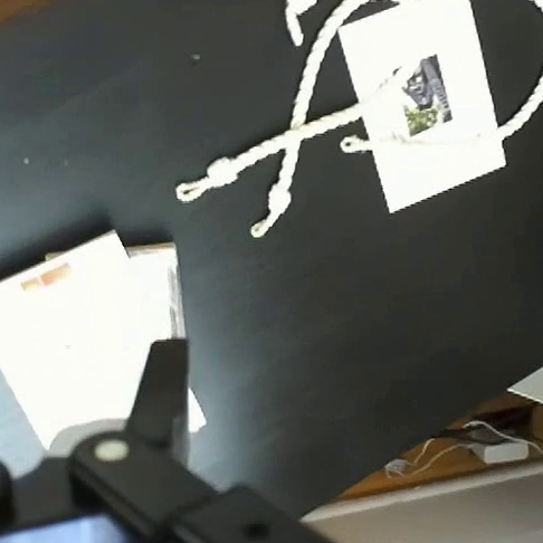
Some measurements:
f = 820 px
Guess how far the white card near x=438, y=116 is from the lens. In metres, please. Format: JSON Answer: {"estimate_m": 0.776}
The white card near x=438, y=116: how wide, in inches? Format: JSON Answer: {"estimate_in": 4.9}
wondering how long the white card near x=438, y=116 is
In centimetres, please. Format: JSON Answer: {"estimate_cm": 17.8}
